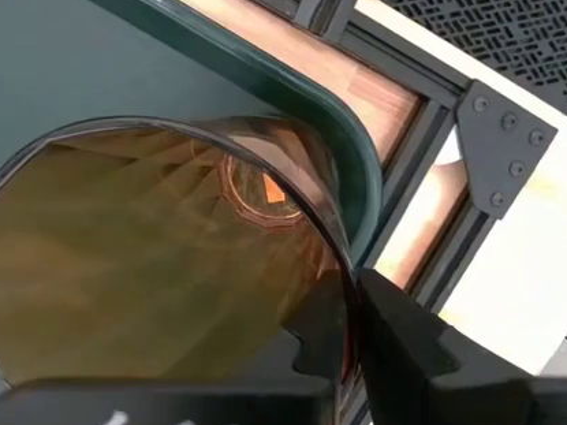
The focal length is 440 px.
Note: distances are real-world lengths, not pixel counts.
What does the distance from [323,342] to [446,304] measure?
179 millimetres

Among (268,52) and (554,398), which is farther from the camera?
(268,52)

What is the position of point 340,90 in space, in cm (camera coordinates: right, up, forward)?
(2.9, 6.0, 21.8)

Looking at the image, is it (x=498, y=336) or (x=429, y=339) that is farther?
(x=498, y=336)

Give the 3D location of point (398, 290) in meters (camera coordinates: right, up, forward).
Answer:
(0.024, -0.016, 0.090)

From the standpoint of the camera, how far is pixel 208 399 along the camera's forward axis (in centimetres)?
3.5

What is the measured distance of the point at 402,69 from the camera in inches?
7.90

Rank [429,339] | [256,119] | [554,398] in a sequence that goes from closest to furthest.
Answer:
[554,398]
[429,339]
[256,119]

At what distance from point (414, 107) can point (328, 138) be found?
0.046 meters

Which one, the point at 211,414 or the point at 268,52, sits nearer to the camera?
the point at 211,414

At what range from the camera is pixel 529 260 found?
8.76 inches

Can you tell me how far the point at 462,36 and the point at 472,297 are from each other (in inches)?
13.64

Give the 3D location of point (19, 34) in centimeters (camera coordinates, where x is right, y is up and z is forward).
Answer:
(-12.4, 8.3, 21.0)

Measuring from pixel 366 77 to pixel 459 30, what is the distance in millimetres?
315

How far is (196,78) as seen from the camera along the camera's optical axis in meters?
0.216

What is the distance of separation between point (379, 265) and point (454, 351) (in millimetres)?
171

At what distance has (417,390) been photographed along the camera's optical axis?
0.196 ft

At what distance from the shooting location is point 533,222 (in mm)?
217

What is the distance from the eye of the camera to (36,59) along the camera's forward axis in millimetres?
213

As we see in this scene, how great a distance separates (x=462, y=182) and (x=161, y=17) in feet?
0.541

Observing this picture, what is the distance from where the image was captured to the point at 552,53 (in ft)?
1.565

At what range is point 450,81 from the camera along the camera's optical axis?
0.201m

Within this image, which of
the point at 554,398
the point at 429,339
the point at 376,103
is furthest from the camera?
the point at 376,103
